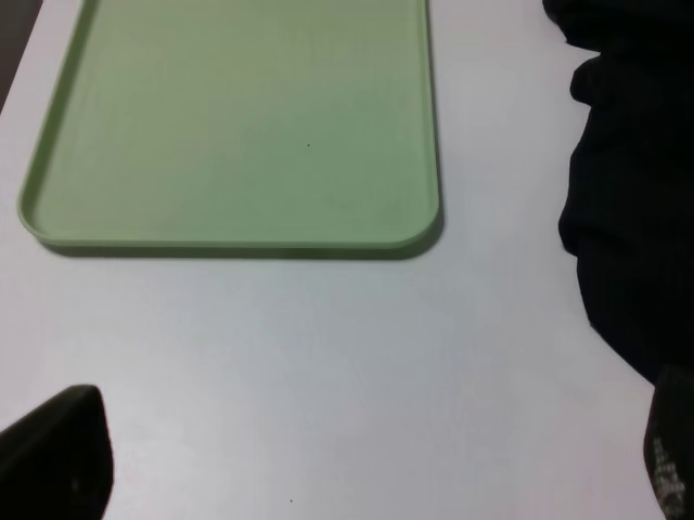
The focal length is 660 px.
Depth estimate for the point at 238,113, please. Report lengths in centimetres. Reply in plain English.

Roughly 45.3 cm from the viewpoint.

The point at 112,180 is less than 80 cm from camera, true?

yep

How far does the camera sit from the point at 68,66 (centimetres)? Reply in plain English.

46.7 cm.

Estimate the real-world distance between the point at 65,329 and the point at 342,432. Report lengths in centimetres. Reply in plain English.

Roughly 16.6 cm.

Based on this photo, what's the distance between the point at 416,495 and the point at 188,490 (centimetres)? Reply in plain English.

It's about 11.3 cm.

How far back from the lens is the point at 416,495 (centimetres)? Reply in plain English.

Roughly 32.8 cm from the viewpoint.

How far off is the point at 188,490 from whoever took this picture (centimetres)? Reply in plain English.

32.8 cm from the camera.

